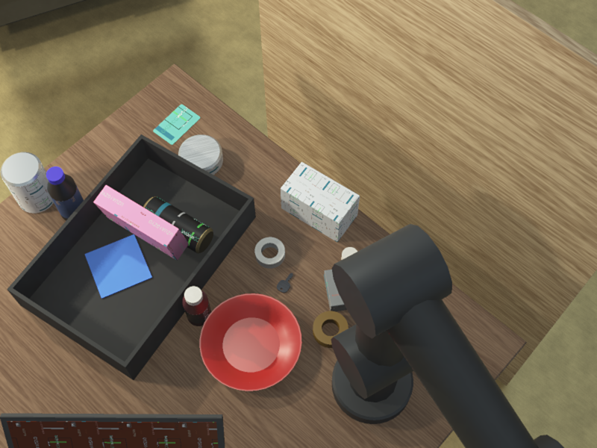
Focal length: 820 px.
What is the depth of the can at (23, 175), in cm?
158.9
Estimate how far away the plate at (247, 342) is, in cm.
142.9
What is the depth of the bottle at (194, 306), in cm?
141.0
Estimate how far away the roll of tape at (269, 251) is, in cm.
156.1
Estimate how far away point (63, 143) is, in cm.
273.7
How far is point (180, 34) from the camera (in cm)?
294.9
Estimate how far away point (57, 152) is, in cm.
272.1
